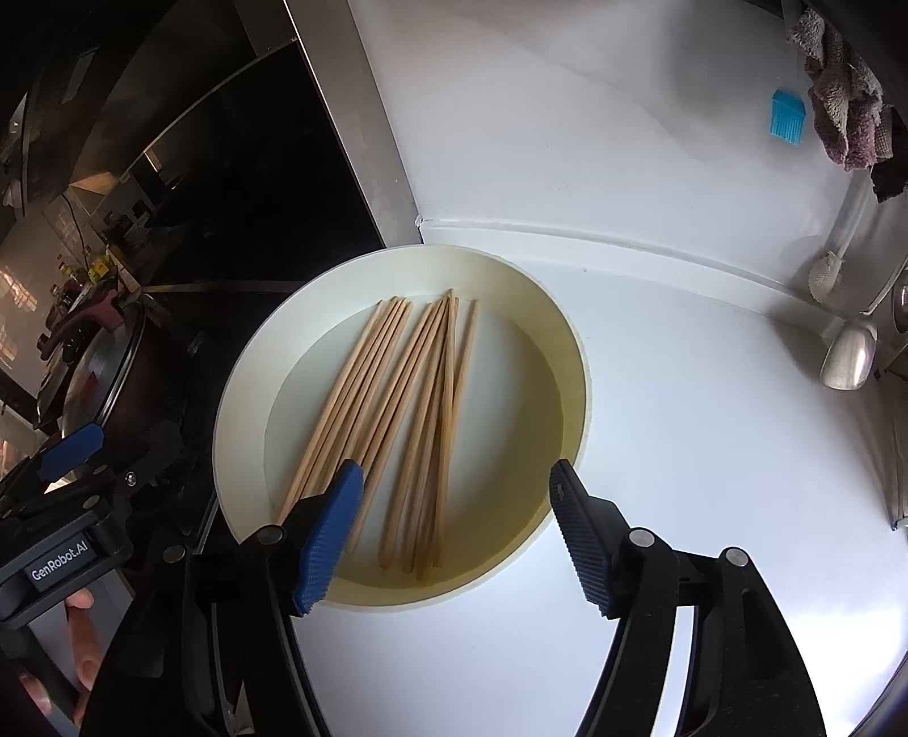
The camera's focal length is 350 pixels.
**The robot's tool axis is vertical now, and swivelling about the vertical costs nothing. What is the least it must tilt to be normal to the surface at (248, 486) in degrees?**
Approximately 83 degrees

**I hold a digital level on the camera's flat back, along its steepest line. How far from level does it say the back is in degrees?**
Approximately 34 degrees

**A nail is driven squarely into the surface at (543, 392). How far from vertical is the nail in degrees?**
Approximately 2 degrees

